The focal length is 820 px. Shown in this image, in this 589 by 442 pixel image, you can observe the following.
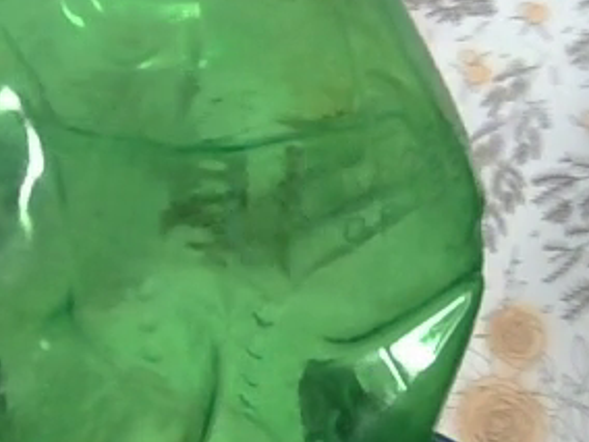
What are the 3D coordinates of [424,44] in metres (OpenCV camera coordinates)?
(0.067, -0.093, 0.456)

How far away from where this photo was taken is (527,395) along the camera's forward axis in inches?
15.40

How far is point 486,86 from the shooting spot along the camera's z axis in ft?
1.470

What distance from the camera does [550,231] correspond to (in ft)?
1.378

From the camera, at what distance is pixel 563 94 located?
0.447 meters

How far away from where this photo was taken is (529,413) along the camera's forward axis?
0.388 meters

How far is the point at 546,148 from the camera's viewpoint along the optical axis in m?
0.436

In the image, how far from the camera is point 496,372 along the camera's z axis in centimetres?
39.5

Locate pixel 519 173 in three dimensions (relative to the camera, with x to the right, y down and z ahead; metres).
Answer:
(0.110, -0.023, 0.431)

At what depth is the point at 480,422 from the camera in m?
0.386

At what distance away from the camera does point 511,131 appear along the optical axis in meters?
0.439

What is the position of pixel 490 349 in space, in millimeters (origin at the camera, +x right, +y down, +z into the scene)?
(91, 61, 399)
